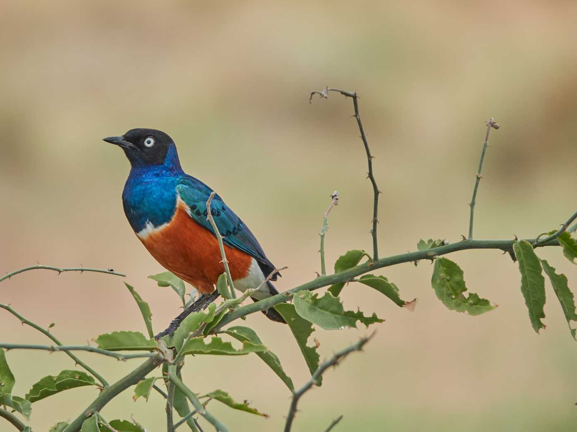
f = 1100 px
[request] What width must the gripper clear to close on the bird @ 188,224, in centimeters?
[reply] 6.5 centimeters
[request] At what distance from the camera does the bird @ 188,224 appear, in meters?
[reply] 0.797 meters
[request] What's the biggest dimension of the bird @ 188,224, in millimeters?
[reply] 180 millimeters
